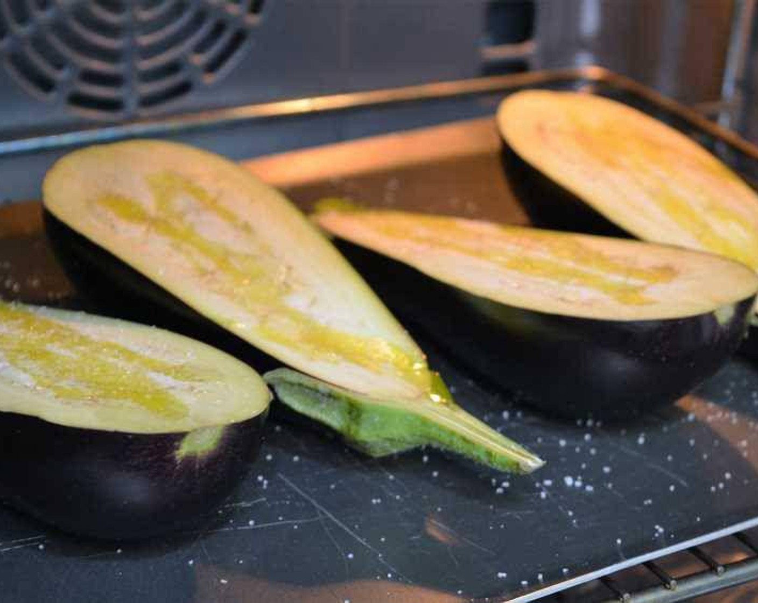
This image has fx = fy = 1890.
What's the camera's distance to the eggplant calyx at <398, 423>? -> Approx. 66.4 cm
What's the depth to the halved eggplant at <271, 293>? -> Approx. 70.6 cm
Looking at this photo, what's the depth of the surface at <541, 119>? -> Approx. 82.9 cm
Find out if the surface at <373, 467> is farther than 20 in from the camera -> Yes
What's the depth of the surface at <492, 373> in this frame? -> Approx. 71.3 cm
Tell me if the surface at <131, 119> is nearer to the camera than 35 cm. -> No
